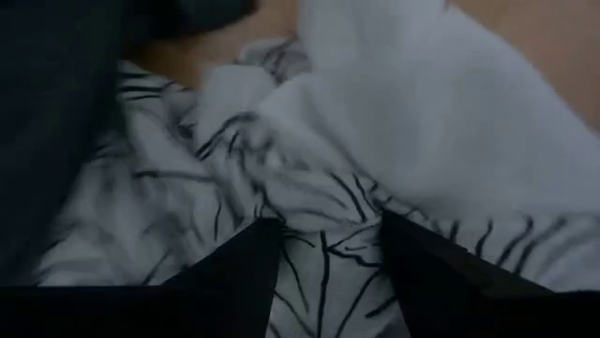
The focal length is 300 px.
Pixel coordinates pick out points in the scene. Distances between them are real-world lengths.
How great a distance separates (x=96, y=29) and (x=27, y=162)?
0.164 ft

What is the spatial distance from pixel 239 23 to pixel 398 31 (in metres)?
0.06

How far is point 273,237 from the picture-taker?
0.09 m

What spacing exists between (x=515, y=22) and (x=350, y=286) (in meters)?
0.11

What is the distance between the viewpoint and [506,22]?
110 mm

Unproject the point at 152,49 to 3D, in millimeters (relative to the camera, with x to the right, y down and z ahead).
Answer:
(-56, -46, 114)

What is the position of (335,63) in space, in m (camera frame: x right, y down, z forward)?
(0.012, -0.038, 0.108)

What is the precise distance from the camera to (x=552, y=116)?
0.10 m

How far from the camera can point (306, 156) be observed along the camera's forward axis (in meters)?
0.10

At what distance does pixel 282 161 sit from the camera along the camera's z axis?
4.15 inches

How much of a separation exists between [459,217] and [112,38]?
0.13 metres

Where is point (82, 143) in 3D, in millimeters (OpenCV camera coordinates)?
(-79, -10, 108)

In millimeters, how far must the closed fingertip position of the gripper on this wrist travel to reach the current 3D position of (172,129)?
68

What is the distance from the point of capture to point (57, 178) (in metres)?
0.10

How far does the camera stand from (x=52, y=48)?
10.2 cm

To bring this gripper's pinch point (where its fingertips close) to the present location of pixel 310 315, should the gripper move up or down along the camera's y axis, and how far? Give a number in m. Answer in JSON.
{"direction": "down", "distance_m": 0.030}

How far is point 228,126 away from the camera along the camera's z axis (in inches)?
4.31

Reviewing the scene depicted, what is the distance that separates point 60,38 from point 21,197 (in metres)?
0.06

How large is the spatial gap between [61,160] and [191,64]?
2.22 inches

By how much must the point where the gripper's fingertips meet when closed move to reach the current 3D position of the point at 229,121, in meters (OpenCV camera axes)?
(-0.036, -0.036, 0.000)

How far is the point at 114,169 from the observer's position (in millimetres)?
111

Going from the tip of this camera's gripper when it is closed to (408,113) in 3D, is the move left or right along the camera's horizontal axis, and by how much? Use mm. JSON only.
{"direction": "right", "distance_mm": 26}
